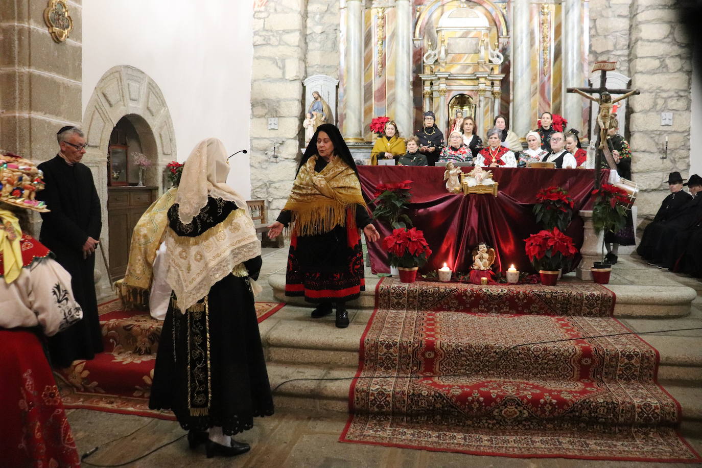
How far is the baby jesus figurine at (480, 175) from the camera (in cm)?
508.4
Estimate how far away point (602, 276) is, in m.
4.86
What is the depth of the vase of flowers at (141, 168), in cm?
623.0
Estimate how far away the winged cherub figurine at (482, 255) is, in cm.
492.2
